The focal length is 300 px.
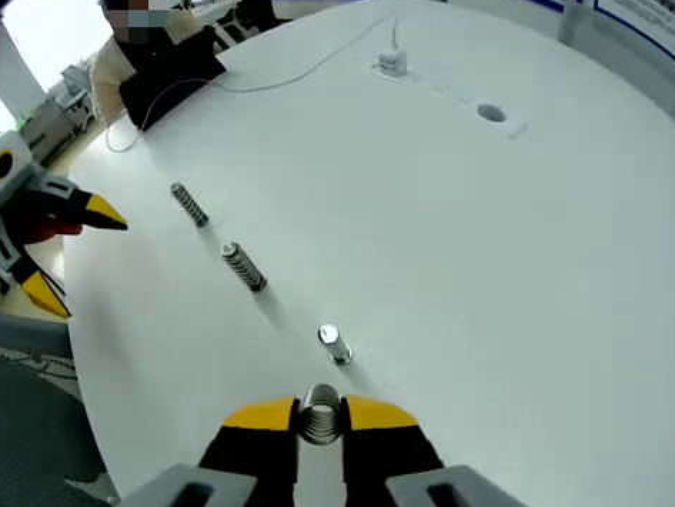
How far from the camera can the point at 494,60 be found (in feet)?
1.357

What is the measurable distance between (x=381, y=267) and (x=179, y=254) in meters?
0.204

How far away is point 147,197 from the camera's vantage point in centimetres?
34.6

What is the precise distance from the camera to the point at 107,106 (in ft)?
2.026

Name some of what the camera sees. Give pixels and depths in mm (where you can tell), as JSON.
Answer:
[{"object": "bare pin", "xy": [333, 344], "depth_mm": 161}, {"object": "person", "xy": [151, 39]}, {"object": "small spring", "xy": [318, 419], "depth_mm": 95}]

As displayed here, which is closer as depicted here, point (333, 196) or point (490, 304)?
point (490, 304)

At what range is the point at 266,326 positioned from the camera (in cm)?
22.8

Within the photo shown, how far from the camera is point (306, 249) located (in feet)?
0.854

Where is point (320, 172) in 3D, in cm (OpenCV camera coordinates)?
(-1.8, -8.6, 30.8)

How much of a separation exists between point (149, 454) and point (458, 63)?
2.176 ft

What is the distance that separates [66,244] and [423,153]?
0.543 meters

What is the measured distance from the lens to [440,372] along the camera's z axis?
0.625 ft

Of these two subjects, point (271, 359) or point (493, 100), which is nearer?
point (271, 359)

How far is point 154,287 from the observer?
0.265 metres

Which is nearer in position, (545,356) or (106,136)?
(545,356)

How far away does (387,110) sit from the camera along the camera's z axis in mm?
352

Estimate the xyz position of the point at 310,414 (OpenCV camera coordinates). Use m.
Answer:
(-0.009, 0.057, 0.096)

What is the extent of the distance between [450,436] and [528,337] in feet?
0.308
